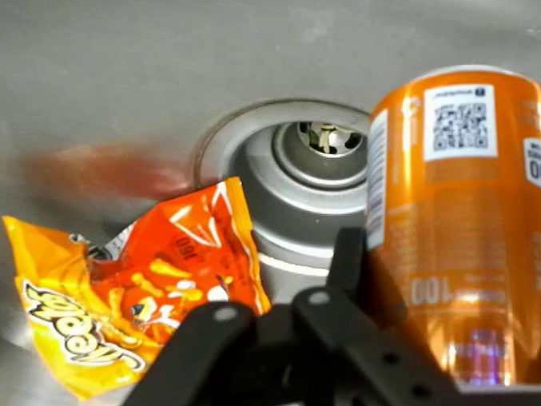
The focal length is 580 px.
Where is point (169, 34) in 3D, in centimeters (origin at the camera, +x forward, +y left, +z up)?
(22.1, 3.6, 6.2)

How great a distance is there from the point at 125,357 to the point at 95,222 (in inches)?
2.75

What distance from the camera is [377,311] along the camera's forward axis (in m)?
0.138

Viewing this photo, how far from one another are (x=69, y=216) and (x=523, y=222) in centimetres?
24.2

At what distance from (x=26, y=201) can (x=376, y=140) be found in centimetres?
20.3

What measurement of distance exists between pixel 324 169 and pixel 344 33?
122 millimetres

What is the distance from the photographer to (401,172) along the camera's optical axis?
14.4cm

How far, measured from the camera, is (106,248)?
0.309 meters

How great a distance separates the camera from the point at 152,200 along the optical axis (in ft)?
0.979

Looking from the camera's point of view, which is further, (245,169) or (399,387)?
(245,169)

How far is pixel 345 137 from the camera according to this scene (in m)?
0.316

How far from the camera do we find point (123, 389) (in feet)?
1.126

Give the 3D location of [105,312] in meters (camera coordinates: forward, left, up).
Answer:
(0.282, 0.074, -0.050)

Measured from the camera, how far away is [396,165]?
147 mm

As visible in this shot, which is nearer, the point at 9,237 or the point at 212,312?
the point at 212,312

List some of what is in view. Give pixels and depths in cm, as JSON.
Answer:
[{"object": "can", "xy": [480, 207], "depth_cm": 12.9}, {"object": "white code label", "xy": [461, 123], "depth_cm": 13.9}]

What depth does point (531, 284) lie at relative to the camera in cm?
12.1

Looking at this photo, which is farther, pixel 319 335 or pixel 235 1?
pixel 235 1
